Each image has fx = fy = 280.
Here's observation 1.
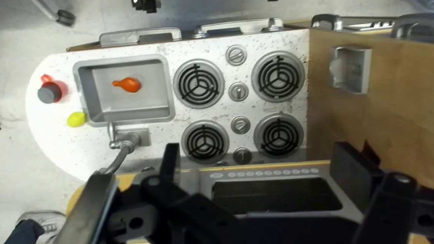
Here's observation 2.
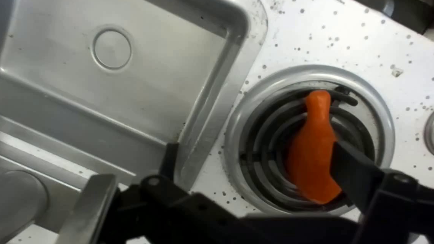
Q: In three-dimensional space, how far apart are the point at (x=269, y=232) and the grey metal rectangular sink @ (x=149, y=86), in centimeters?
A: 23.2 cm
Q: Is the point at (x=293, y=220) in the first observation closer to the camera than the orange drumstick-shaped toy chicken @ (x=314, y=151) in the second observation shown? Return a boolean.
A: True
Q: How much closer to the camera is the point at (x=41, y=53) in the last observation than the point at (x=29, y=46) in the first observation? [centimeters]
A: 96.1 cm
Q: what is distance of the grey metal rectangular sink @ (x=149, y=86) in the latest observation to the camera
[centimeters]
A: 28.8 cm
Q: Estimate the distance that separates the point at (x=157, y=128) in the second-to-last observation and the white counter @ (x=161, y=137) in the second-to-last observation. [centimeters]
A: 2.9 cm
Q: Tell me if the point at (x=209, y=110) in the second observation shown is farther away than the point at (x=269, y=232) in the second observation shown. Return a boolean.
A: True
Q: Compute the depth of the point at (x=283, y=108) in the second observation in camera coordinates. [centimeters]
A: 21.3 cm
